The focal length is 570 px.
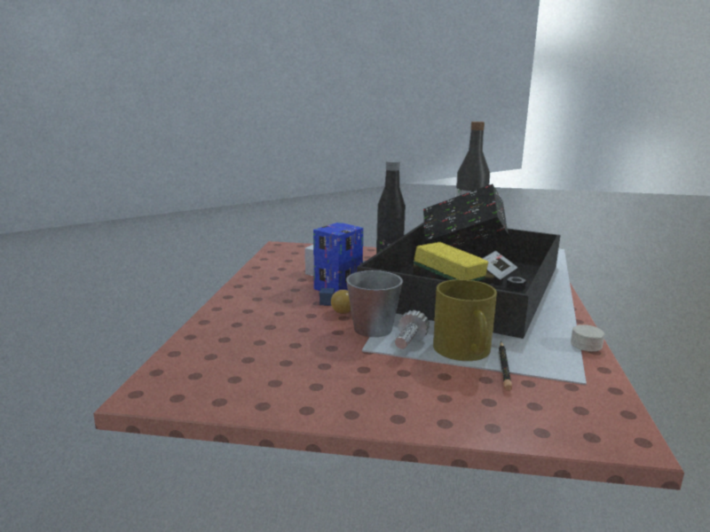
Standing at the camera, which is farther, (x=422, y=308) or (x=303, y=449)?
(x=422, y=308)

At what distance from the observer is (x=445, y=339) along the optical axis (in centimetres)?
85.5

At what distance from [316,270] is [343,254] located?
0.07 meters

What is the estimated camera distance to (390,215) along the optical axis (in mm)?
1202

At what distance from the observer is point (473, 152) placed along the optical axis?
4.247ft

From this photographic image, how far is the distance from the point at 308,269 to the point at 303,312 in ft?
0.64

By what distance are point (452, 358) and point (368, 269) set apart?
0.784 feet

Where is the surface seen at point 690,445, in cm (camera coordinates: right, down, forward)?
(100.9, 54.1, 172.2)

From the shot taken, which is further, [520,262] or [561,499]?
[561,499]

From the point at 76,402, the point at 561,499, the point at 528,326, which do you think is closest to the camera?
the point at 528,326

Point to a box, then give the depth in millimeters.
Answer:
(336, 254), 1065 millimeters

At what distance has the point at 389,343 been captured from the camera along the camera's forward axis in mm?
903

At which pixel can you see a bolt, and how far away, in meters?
[412,328], 0.882 meters

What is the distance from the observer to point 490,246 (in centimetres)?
131.2

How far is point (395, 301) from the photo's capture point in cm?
91.0

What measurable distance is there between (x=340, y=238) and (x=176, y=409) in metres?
0.45

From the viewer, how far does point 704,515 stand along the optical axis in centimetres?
144.9

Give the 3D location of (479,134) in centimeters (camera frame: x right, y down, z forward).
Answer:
(28.0, -29.6, 128.3)

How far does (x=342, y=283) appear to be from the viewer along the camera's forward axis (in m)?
1.09

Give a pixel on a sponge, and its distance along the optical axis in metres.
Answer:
(450, 262), 1.012 metres
